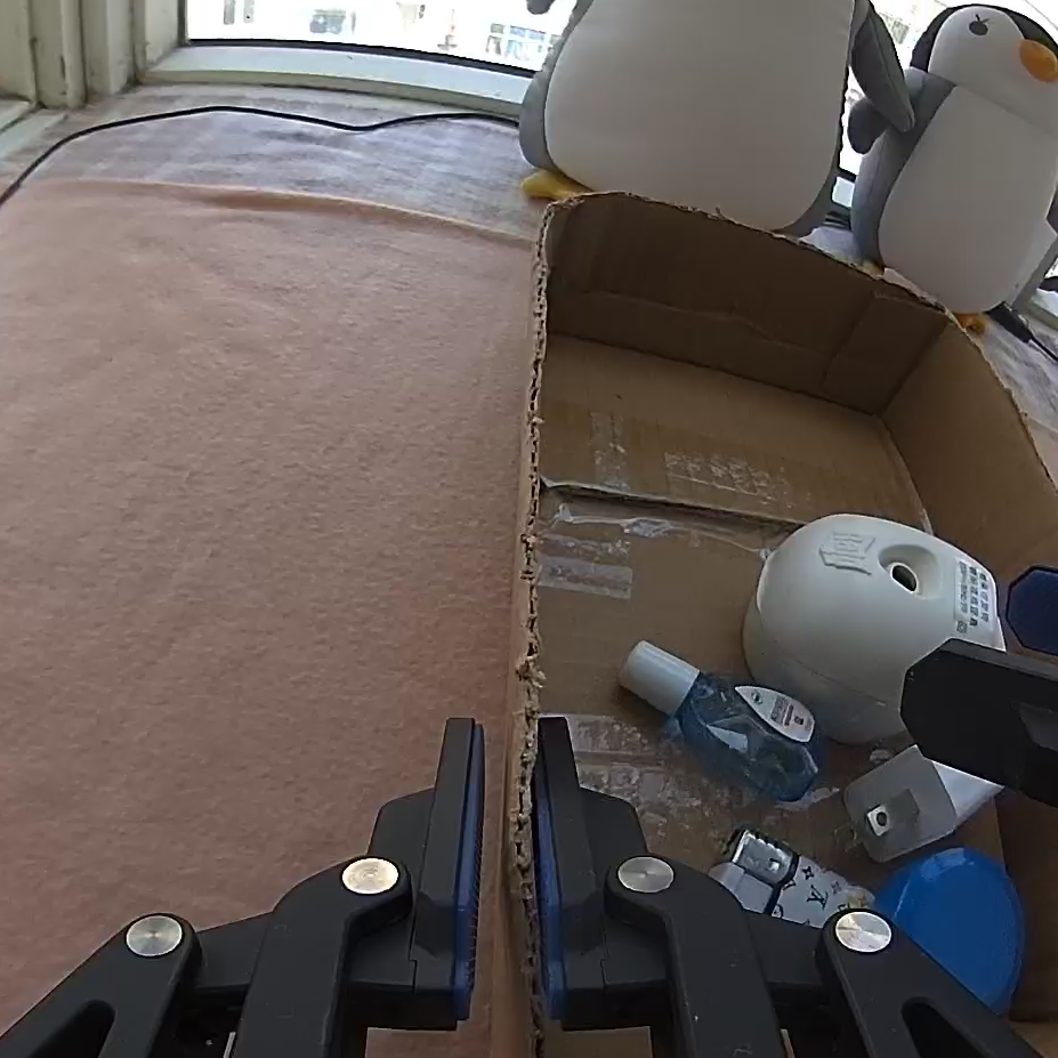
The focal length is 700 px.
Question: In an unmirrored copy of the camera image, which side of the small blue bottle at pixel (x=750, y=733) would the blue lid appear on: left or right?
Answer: right

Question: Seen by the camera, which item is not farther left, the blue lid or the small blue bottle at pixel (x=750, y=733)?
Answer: the blue lid

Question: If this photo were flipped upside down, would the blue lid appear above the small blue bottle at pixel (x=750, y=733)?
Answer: yes

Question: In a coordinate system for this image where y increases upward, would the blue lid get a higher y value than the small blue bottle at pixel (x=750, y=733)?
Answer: no

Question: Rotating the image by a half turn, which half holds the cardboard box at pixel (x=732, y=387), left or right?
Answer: left

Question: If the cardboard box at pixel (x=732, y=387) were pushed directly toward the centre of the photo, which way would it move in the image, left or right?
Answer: left

